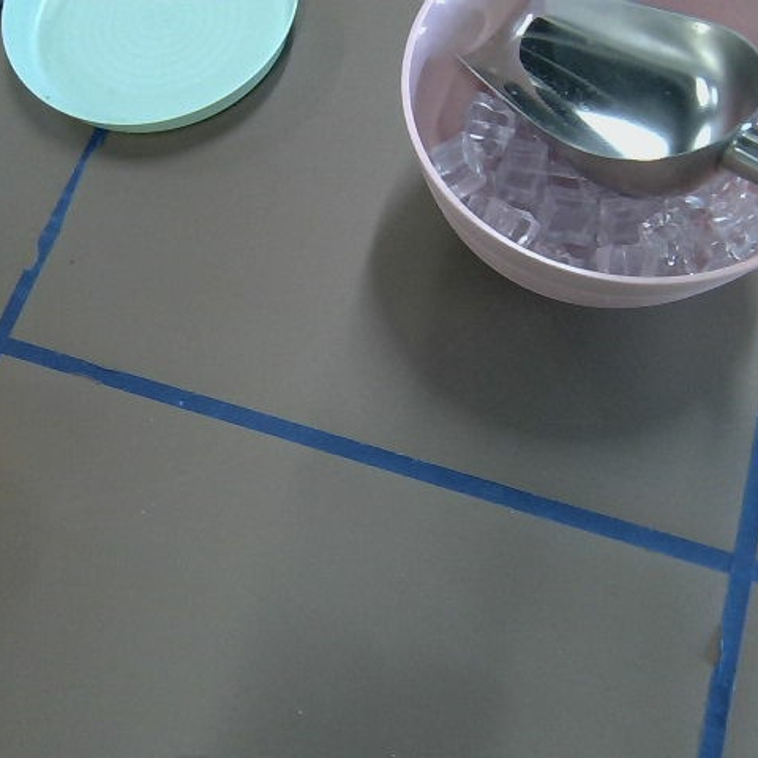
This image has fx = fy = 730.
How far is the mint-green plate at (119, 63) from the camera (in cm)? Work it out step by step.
Actual size ~ 16.1 cm
Edge pixels: (11, 65), (272, 65)
Size in pixels = 272 - 11 = 261 px
Depth = focal length * actual size / size in pixels = 730 * 16.1 / 261 = 45.0 cm
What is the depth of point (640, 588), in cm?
34.2
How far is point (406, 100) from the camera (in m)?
0.322
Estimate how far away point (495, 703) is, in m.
0.332
